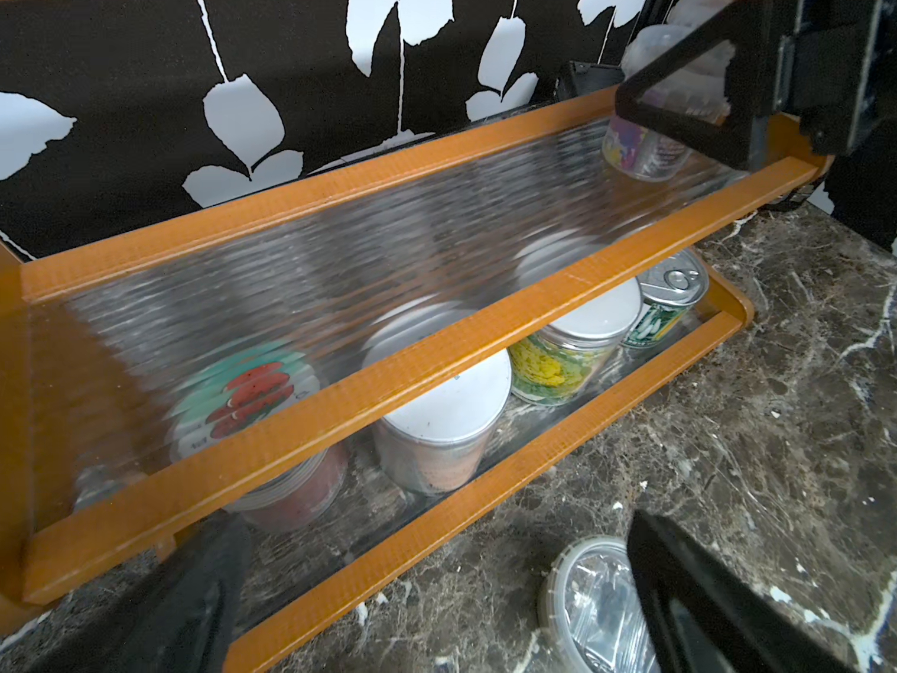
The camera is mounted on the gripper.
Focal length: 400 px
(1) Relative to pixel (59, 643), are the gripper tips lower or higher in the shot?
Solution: Higher
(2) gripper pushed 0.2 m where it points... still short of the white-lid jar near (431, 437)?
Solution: No
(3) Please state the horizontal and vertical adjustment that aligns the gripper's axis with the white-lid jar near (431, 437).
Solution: Left 0.004 m, down 0.058 m
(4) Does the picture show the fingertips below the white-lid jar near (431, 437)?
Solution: Yes
